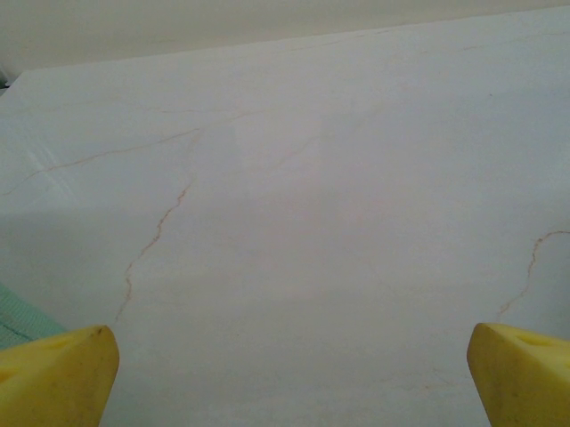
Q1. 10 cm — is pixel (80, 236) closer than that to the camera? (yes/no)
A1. no

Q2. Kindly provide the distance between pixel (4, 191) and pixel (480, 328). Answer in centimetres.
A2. 30.7

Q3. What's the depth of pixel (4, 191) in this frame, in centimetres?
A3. 25.4

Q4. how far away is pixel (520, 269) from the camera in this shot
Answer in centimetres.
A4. 17.7

